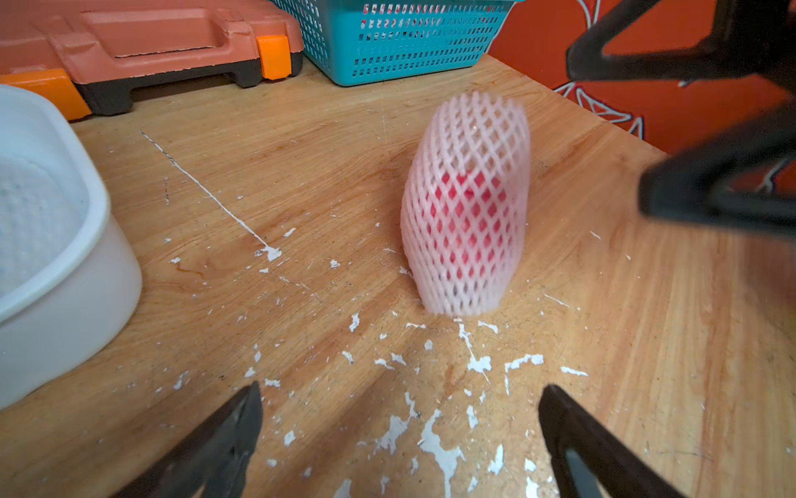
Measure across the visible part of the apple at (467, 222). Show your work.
Physical size ≈ 5.6 cm
Edge pixels: (466, 171), (470, 276)
Apparent size = √((470 - 466)² + (276 - 171)²) = 105 px
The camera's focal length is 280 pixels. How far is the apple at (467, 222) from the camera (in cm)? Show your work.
Distance from the camera = focal length × physical size / apparent size = 280 × 5.6 / 105 = 14.9 cm
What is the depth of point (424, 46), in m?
0.379
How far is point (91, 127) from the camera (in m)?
0.233
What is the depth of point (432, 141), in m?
0.169
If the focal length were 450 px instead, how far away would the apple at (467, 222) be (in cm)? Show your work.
Distance from the camera = focal length × physical size / apparent size = 450 × 5.6 / 105 = 24.0 cm
